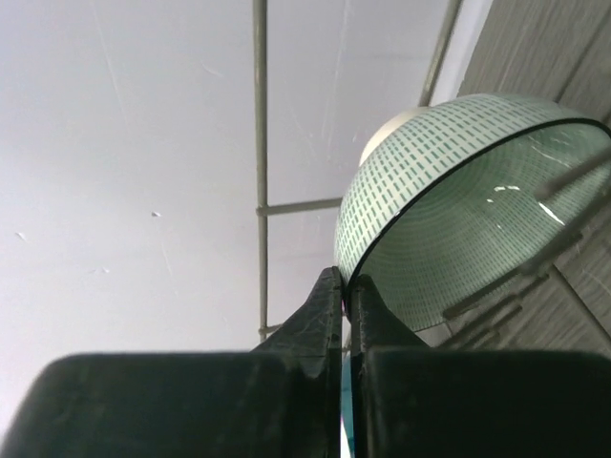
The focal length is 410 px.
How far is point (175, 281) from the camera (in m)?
0.42
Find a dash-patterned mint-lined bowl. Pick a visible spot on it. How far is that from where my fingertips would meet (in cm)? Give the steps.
Where the fingertips would meet: pixel (349, 284), depth ≈ 14.9 cm
Dash-patterned mint-lined bowl: pixel (445, 221), depth ≈ 18.1 cm
Ahead = object depth - fingertip depth = 18.1 - 14.9 = 3.2 cm
Right of the fingertips ≈ 4.1 cm
Down from the fingertips ≈ -2.3 cm
Total distance = √(ahead² + right² + down²) = √(3.2² + 4.1² + (-2.3)²) = 5.7 cm
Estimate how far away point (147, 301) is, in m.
0.43
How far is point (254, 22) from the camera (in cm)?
25.6
